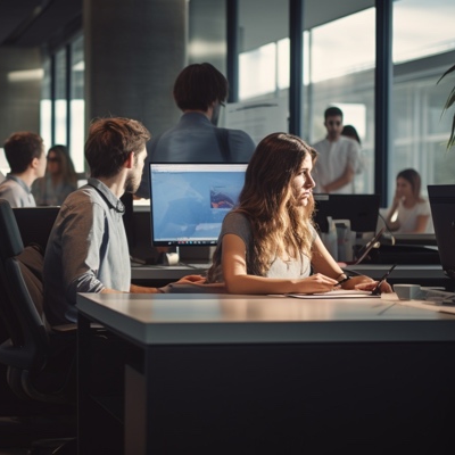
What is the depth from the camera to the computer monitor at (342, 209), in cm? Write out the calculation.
Edge pixels: (313, 212), (379, 213)
Actual span across the line of sight ≈ 32.6 cm
Apparent span = √((379 - 313)² + (213 - 212)²) = 66 px
Focal length ≈ 1080 px
Depth = focal length × actual span / apparent span = 1080 × 32.6 / 66 = 533.5 cm
